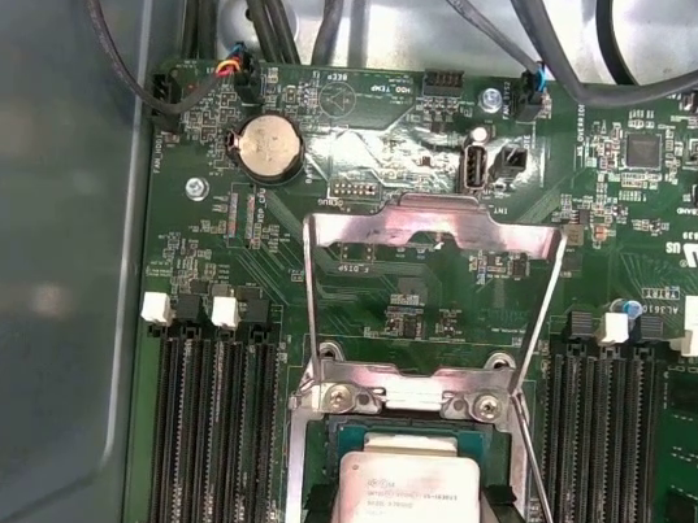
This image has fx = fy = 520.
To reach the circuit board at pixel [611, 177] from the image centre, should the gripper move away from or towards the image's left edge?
away from

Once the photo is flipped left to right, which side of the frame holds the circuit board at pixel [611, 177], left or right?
left

